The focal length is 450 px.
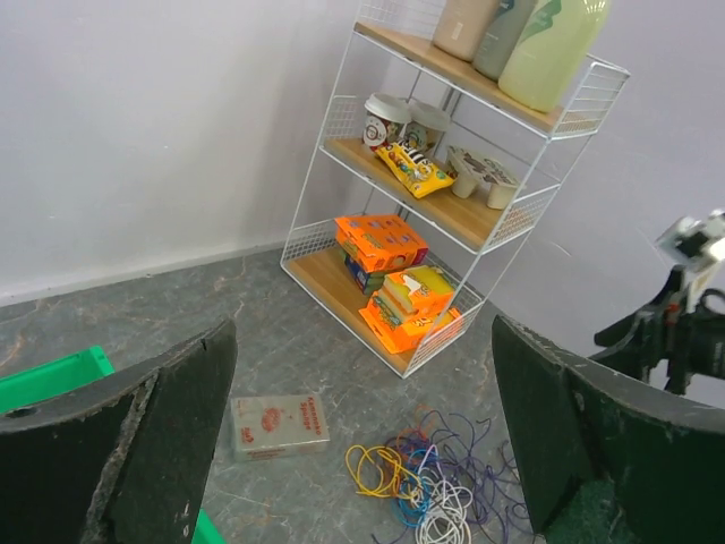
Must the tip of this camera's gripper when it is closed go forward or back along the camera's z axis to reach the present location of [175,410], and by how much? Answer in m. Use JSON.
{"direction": "back", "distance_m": 0.048}

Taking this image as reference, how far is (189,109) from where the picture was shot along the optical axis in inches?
23.58

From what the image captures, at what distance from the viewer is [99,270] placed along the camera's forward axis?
645mm

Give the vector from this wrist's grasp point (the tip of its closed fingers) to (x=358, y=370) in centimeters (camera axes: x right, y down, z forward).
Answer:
(-1.4, 12.7, 52.1)

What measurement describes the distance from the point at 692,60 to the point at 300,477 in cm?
81.9

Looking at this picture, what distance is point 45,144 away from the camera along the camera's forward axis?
0.51 metres

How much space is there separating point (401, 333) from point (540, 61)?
1.362 ft

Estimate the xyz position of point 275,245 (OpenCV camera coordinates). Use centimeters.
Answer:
(-17.8, -5.3, 84.3)

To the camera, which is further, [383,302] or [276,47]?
[383,302]

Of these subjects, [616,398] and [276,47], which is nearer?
[616,398]

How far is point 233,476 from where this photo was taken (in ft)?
1.60

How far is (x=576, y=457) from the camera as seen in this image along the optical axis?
3.53 inches

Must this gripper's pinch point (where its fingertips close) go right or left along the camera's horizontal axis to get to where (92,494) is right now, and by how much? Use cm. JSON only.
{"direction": "left", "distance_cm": 4.3}

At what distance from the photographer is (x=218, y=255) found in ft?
2.52

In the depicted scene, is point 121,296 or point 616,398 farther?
point 121,296

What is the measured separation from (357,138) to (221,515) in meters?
0.54

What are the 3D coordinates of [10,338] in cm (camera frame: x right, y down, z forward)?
(-43.1, 7.8, 52.7)

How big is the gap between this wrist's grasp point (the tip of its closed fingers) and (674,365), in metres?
0.36

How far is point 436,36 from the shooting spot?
0.65 meters

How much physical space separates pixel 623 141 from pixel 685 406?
813mm

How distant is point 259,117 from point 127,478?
2.201 feet

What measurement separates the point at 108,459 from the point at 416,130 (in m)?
0.67

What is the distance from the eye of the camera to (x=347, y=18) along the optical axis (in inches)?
26.77

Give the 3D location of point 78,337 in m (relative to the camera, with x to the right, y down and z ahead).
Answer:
(-0.369, 0.081, 0.558)

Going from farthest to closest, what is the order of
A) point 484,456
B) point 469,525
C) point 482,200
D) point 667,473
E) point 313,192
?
point 313,192 > point 482,200 > point 484,456 > point 469,525 > point 667,473

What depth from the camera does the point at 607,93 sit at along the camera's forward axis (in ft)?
1.82

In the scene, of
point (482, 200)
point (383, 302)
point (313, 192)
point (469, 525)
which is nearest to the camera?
point (469, 525)
